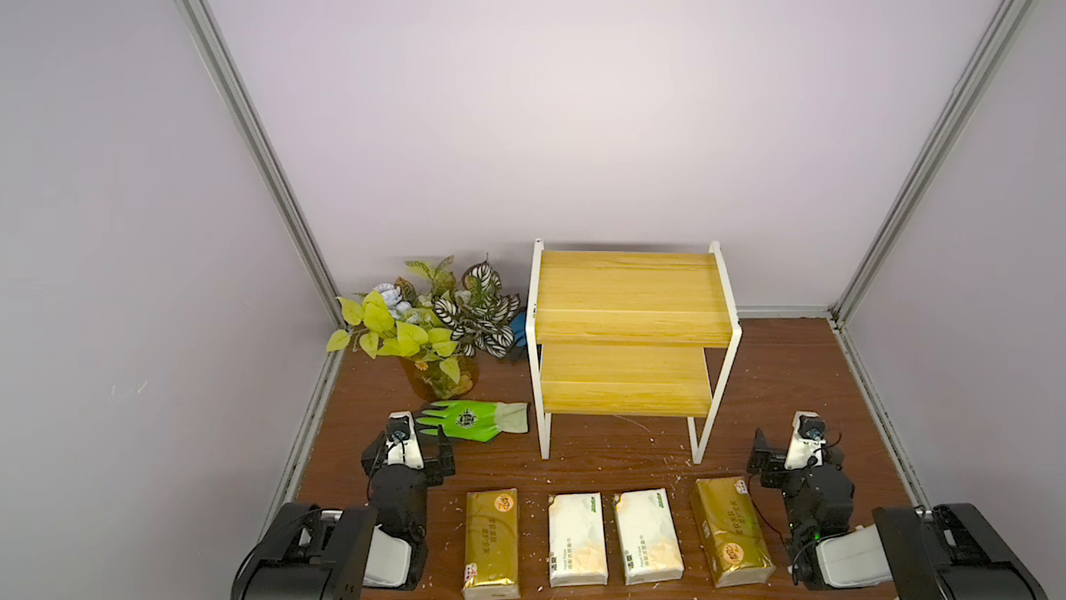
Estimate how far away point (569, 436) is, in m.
1.027
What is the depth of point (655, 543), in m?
0.831
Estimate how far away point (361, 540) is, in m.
0.509
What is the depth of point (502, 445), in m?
1.017
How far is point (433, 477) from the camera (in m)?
0.853
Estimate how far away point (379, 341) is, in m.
0.916
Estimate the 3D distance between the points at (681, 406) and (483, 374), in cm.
45.2
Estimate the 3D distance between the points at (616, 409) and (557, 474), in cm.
19.4
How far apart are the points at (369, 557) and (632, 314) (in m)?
0.464
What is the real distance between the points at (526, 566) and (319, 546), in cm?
41.2
